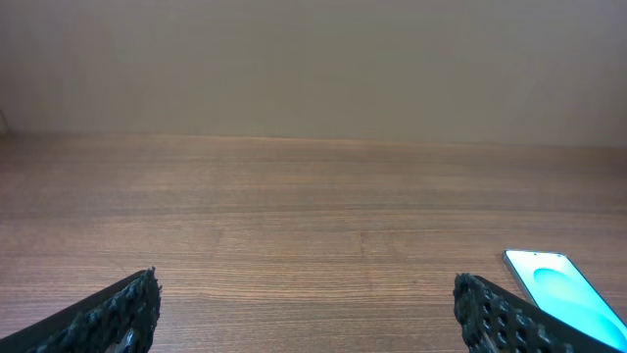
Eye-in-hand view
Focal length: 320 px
how far left-right is the phone relative to the hand
1. 9.6 inches to the right
2. 9.6 inches to the left
1
